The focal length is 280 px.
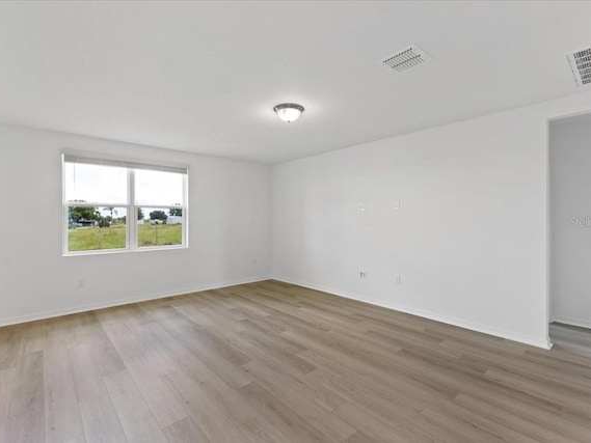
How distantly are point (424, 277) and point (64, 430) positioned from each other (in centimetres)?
398

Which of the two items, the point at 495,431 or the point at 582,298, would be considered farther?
the point at 582,298

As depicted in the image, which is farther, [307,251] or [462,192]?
[307,251]

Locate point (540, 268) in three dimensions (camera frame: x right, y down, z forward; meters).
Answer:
(2.63, 0.50, 3.08)

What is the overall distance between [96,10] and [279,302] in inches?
158

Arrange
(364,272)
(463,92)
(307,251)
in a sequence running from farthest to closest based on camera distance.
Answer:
(307,251), (364,272), (463,92)

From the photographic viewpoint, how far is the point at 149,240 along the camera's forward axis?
482cm

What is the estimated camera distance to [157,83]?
8.35ft

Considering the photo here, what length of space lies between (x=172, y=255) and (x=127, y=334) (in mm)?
1881

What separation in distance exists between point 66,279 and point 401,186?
504 centimetres

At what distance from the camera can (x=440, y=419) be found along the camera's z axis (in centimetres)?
192

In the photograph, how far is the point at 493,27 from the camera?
1853 mm

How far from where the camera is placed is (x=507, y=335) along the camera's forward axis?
326 cm

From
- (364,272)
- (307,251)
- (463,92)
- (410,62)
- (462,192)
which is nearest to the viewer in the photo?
(410,62)

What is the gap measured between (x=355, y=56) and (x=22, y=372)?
12.7 ft

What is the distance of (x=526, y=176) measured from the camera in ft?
10.4

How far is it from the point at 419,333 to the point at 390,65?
9.46ft

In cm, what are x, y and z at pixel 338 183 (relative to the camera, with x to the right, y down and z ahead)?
(77, -70, 513)

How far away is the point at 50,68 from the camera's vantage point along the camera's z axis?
7.50 ft

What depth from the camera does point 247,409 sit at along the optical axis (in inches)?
78.9

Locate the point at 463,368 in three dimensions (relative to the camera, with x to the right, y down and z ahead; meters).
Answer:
(1.52, 1.33, 2.58)

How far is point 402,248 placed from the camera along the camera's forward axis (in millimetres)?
4229
